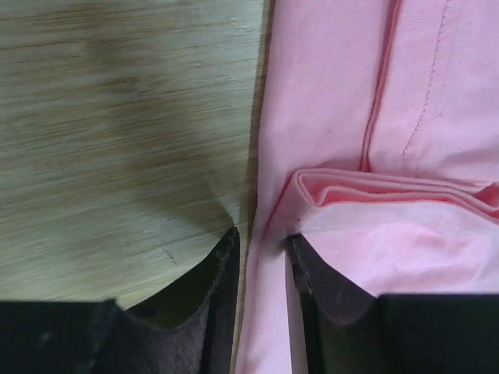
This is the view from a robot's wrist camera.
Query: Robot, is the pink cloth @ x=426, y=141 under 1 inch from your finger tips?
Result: no
